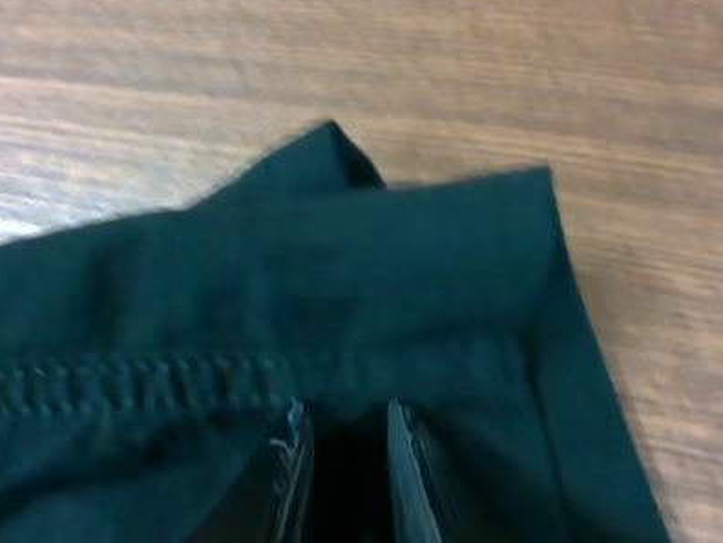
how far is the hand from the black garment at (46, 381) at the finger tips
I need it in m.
0.071
